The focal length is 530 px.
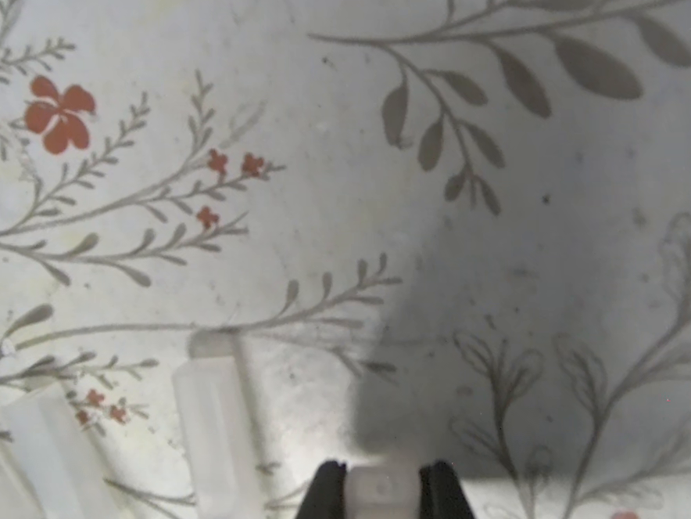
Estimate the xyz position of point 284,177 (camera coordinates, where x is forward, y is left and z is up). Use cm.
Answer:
(9.1, 1.0, 1.4)

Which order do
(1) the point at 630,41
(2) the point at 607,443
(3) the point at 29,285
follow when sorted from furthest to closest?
1. (3) the point at 29,285
2. (2) the point at 607,443
3. (1) the point at 630,41

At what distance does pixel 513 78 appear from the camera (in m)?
0.075

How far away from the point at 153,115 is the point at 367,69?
4.0cm

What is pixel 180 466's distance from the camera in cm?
12.2

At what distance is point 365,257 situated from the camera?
0.303ft

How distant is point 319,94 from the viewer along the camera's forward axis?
8.4 cm

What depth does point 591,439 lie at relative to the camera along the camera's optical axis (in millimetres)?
92

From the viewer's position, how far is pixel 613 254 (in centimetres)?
8.0

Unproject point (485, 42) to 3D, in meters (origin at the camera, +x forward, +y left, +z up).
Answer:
(0.074, -0.021, 0.030)

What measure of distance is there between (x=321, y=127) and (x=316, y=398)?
4.9cm

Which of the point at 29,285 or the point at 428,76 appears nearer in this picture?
the point at 428,76

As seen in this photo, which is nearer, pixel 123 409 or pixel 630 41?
pixel 630 41

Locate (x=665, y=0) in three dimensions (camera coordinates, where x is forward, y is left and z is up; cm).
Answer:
(6.6, -4.4, 3.3)

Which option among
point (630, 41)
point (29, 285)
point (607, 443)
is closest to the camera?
point (630, 41)

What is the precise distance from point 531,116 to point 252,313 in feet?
0.198

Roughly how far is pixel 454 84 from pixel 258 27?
3.3 centimetres

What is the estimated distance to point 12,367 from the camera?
0.410 ft

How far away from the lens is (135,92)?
94 millimetres

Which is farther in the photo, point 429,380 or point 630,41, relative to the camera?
point 429,380

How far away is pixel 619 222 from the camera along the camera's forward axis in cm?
7.8

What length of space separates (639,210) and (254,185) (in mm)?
63

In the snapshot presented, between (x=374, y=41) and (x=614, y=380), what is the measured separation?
6.5 cm
